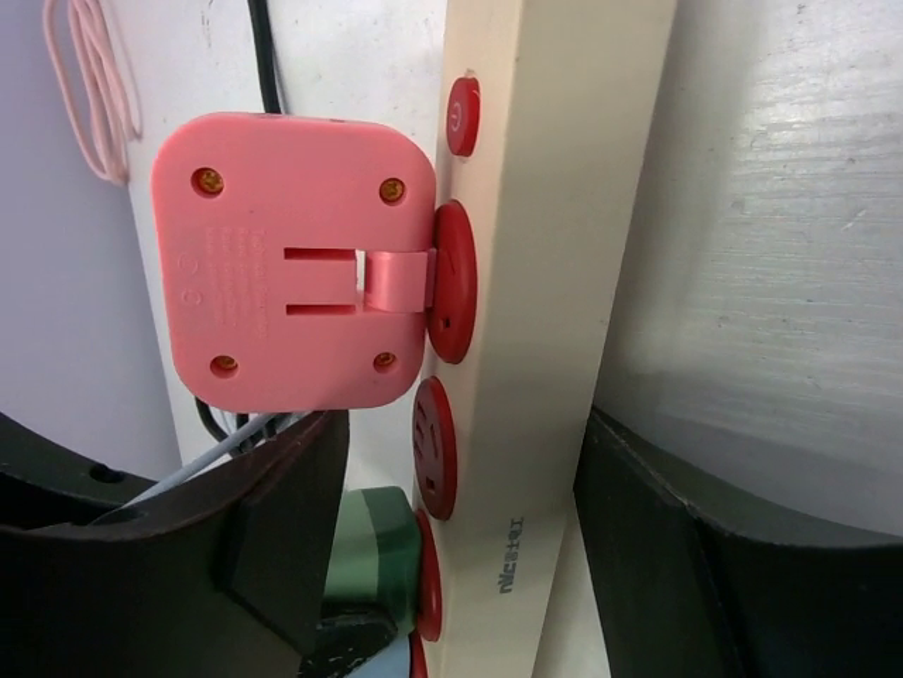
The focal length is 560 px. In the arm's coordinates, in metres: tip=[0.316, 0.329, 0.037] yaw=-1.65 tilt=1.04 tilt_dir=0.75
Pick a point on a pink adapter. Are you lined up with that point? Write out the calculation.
Pink adapter: pixel (271, 204)
Going straight down, the gripper lands at: (457, 414)
Error right in the picture ≈ 0.000 m
Error up in the picture ≈ 0.054 m
Picture right, in the arm's axes = (cos(yaw), sin(yaw)) = (cos(-1.65), sin(-1.65)) = (-0.079, -0.997)
Picture up, in the arm's axes = (-sin(yaw), cos(yaw)) = (0.997, -0.079)
Move = error right * picture right + error up * picture up = 0.000 * (-0.079, -0.997) + 0.054 * (0.997, -0.079) = (0.054, -0.004) m
Goal = tip + move = (0.316, 0.329) + (0.054, -0.004) = (0.370, 0.325) m
Distance to move = sqrt(0.054^2 + (-0.004)^2) = 0.054 m
Lined up (within 0.02 m)? 0.054 >= 0.02, so no
